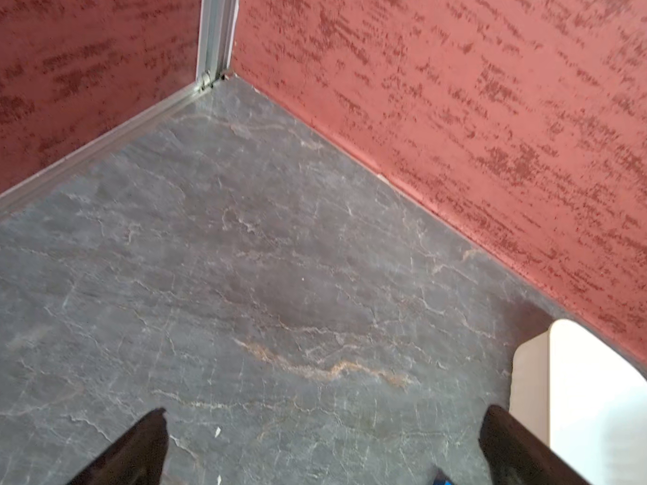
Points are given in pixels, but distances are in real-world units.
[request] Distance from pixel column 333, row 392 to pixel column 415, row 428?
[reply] 8.8 centimeters
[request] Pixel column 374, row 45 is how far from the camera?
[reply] 40.1 centimeters
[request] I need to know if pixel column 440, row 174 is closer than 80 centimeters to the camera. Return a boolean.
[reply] True
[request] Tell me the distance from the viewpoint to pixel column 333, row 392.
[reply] 29.2 centimeters
